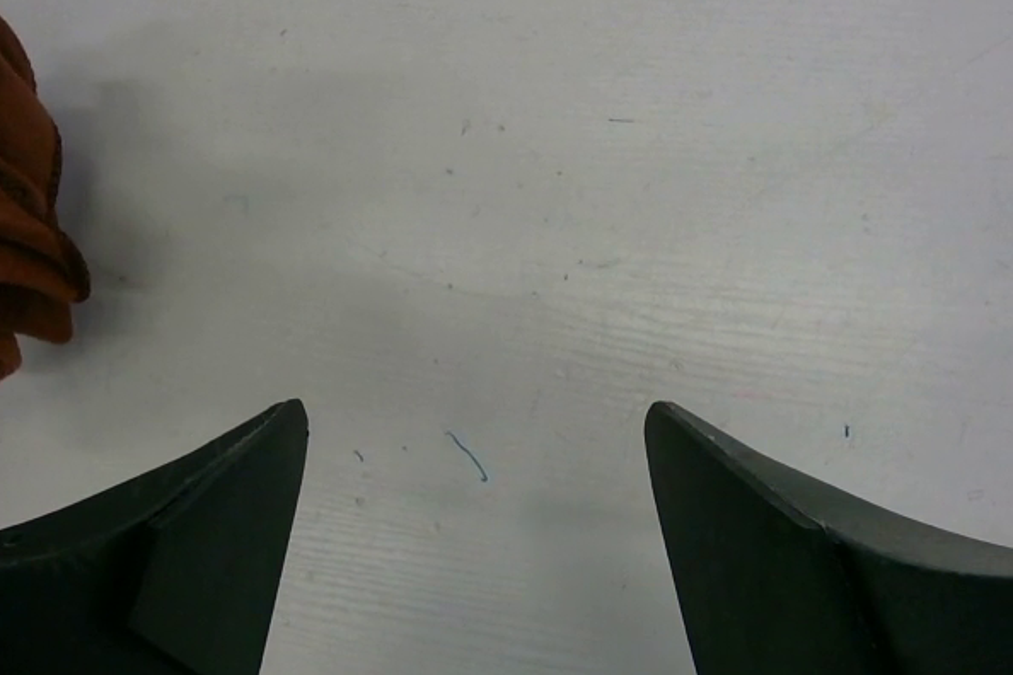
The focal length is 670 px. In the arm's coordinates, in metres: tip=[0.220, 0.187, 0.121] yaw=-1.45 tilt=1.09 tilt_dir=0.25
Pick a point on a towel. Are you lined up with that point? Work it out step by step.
Towel: pixel (2, 271)
Spot straight below the gripper: (546, 441)
Gap right in the picture ≈ -0.177 m
Gap up in the picture ≈ 0.056 m
Picture right, in the arm's axes = (cos(yaw), sin(yaw)) = (cos(-1.45), sin(-1.45)) = (0.121, -0.993)
Picture up, in the arm's axes = (-sin(yaw), cos(yaw)) = (0.993, 0.121)
Move = gap right · picture right + gap up · picture up = -0.177 · (0.121, -0.993) + 0.056 · (0.993, 0.121) = (0.034, 0.183) m
Target = tip + move = (0.220, 0.187) + (0.034, 0.183) = (0.254, 0.370) m
Distance to move = √(0.034² + 0.183²) = 0.186 m
Lined up (within 0.02 m)? 0.186 ≥ 0.02, so no
